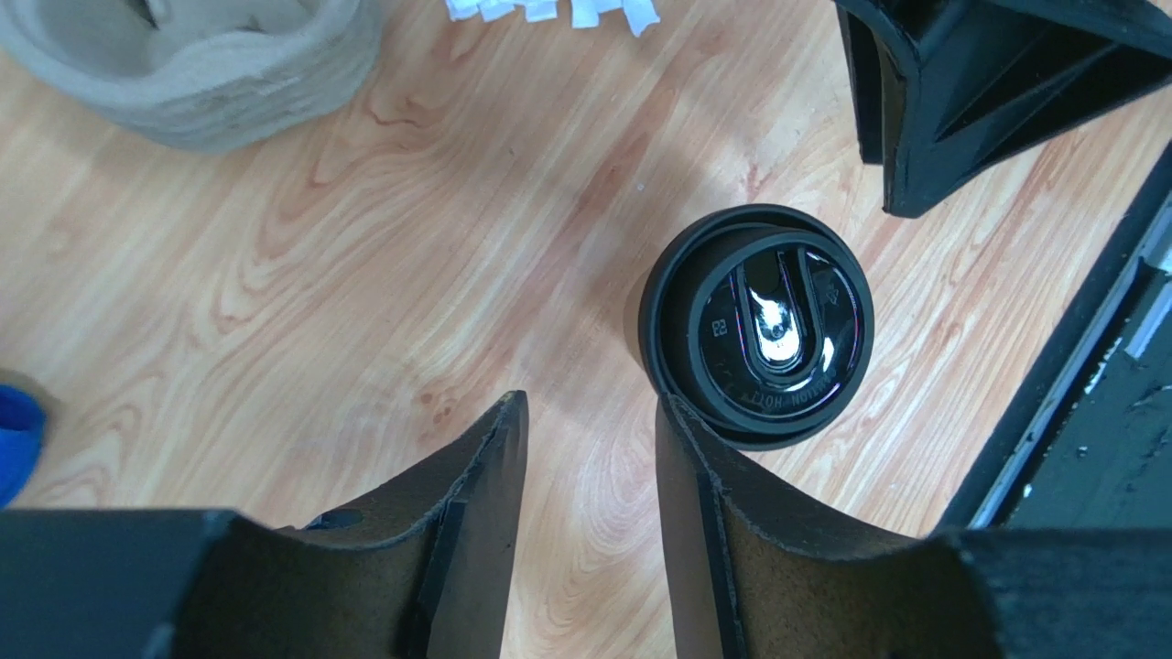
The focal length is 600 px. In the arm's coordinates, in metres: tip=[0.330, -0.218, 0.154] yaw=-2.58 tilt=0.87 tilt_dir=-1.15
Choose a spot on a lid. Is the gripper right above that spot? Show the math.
Lid: at (760, 323)
Where the gripper would land: (545, 368)
Offset right in the picture ≈ 0.064 m
Offset up in the picture ≈ 0.022 m
Picture right, in the arm's axes = (cos(yaw), sin(yaw)) = (cos(-2.58), sin(-2.58)) = (-0.846, -0.533)
Picture up, in the arm's axes = (-sin(yaw), cos(yaw)) = (0.533, -0.846)
Move = offset right × picture right + offset up × picture up = 0.064 × (-0.846, -0.533) + 0.022 × (0.533, -0.846) = (-0.042, -0.053) m
New position = tip + move = (0.330, -0.218) + (-0.042, -0.053) = (0.288, -0.271) m
Length of the move = √((-0.042)² + (-0.053)²) = 0.068 m
Lined up (within 0.02 m)? 0.068 ≥ 0.02, so no
